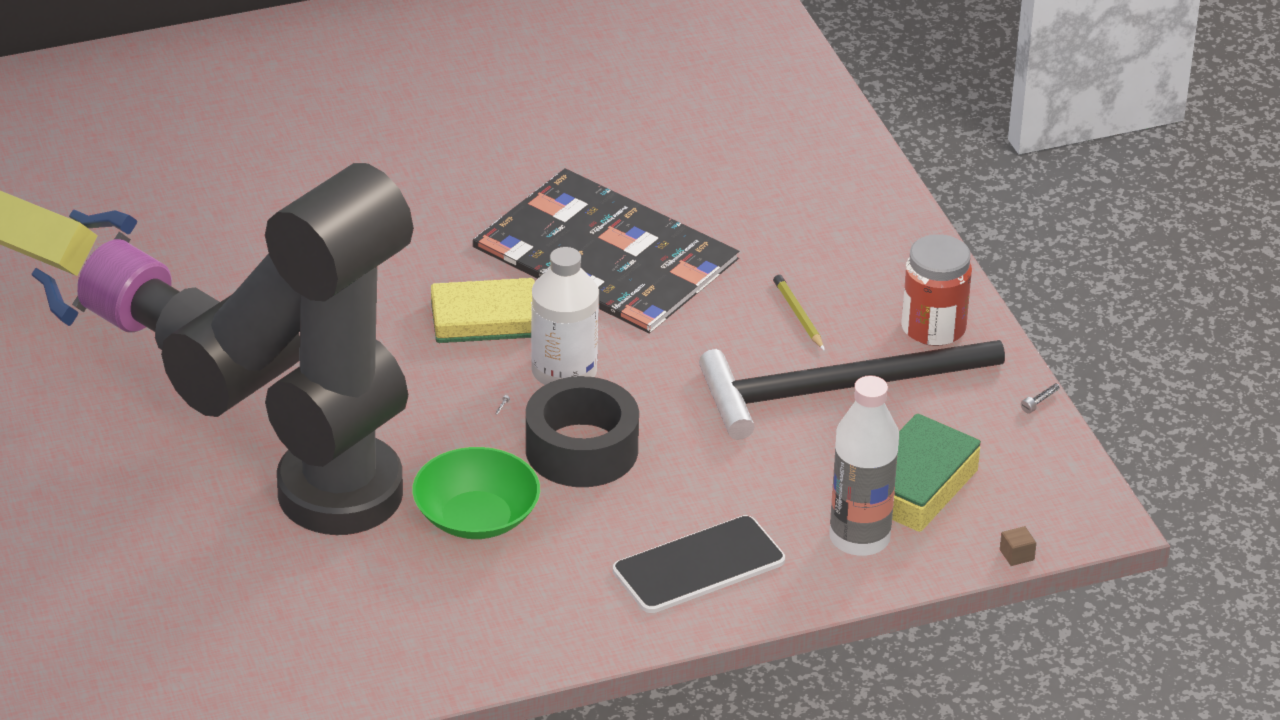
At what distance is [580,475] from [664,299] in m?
0.292

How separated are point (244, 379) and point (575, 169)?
0.588 meters

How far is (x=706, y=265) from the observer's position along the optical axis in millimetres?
4110

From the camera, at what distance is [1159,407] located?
521.5cm

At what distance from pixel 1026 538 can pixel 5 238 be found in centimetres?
106.0

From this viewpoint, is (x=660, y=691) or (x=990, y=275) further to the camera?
(x=990, y=275)

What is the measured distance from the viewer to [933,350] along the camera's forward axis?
399.1 centimetres

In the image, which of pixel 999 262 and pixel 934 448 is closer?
pixel 934 448

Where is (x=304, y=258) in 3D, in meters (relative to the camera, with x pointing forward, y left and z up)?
(3.591, 0.303, 0.092)

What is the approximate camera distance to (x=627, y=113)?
4.329 meters

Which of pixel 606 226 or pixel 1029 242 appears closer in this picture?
pixel 606 226

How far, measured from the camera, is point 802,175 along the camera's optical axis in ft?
13.943

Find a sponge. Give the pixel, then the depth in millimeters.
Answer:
(930,469), 3829 millimeters

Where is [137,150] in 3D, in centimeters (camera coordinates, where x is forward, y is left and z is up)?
(425.9, 53.9, 22.5)

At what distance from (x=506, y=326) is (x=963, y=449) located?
0.493 metres

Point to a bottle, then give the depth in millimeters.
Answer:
[864,472], 3722 millimeters

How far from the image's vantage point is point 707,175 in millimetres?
4246

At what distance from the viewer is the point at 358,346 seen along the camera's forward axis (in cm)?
367.8

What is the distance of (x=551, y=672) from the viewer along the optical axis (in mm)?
3658
